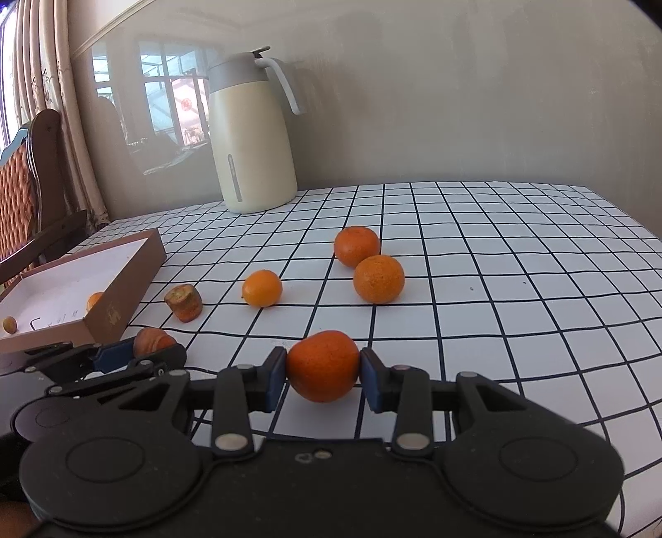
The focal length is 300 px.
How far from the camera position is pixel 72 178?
62.2 cm

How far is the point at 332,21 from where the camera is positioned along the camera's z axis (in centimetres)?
40.9

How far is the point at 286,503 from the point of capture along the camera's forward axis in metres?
0.041

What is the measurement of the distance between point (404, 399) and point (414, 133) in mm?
534

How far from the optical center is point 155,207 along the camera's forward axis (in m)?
0.691

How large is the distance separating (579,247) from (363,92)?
0.430 meters

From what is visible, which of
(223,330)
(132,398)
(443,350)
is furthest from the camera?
(223,330)

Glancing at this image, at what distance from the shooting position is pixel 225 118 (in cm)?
41.8

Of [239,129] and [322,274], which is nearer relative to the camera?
[322,274]

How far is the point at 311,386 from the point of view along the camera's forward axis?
12.4 cm

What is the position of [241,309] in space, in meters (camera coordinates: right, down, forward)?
(-0.071, 0.024, 0.261)

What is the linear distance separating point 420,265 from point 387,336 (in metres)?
0.101

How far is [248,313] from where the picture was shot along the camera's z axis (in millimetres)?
253

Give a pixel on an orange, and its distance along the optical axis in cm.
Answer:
(324, 365), 12.4 cm

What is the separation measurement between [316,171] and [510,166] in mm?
378

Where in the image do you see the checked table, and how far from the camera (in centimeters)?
[517,269], 24.5 centimeters

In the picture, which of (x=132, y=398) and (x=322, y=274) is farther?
(x=322, y=274)

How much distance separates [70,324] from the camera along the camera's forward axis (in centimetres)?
19.2

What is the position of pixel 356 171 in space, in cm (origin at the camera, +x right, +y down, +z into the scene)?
(6.2, -20.6, 55.6)
